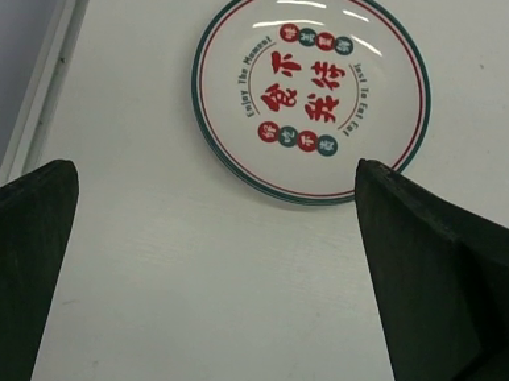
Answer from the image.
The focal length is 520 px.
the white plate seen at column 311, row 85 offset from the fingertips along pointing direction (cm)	21.6
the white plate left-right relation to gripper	right
